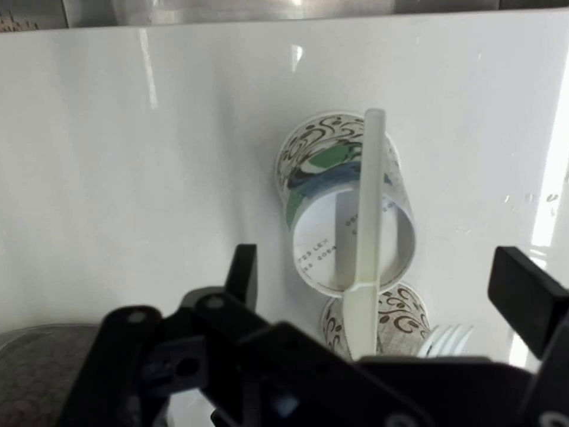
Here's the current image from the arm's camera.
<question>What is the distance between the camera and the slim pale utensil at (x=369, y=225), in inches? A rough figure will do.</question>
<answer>About 8 inches</answer>
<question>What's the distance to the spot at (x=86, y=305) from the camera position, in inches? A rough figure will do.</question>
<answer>About 15 inches</answer>
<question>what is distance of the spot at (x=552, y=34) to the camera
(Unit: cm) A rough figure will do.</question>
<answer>About 27 centimetres</answer>
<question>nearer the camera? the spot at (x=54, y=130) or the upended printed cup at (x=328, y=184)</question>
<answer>The upended printed cup at (x=328, y=184)</answer>
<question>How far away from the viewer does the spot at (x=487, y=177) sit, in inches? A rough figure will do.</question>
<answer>About 12 inches</answer>
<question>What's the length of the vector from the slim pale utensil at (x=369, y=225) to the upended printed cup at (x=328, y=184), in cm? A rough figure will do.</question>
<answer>About 3 centimetres</answer>
